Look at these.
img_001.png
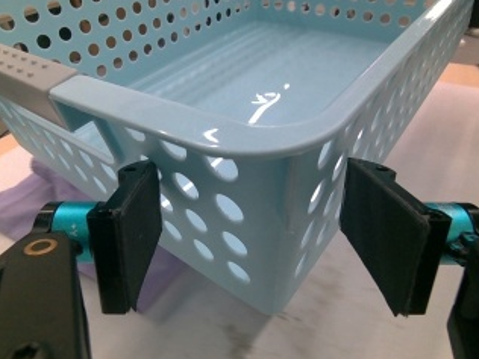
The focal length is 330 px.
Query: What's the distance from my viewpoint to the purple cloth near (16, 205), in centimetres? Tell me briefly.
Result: I'd say 28.1cm.
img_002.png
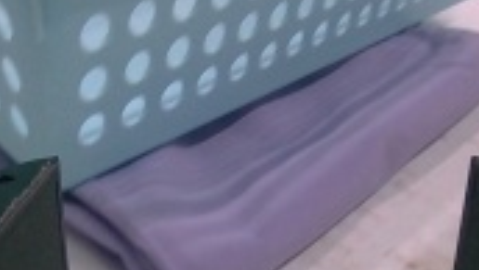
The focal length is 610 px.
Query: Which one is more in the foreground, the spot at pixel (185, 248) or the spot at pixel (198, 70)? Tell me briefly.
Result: The spot at pixel (185, 248).
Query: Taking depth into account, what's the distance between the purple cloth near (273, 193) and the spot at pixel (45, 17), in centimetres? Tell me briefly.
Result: Best guess: 8.5cm.
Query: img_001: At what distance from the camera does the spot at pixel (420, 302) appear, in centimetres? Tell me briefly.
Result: Depth: 7.7cm.
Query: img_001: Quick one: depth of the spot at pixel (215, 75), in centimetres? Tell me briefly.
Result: Approximately 29.8cm.
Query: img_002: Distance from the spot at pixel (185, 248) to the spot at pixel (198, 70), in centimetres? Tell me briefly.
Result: 6.1cm or so.
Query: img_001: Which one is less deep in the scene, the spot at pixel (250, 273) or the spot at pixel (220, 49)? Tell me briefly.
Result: The closer one is the spot at pixel (250, 273).
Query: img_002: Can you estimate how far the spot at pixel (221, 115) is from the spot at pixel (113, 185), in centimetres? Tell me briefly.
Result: I'd say 5.4cm.
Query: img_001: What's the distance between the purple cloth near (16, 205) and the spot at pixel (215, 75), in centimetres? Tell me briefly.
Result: I get 21.4cm.
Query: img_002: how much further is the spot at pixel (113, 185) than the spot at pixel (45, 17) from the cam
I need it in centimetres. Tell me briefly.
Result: Looks like 3.9cm.
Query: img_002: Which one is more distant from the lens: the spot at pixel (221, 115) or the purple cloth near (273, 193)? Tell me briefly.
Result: The spot at pixel (221, 115) is further away.
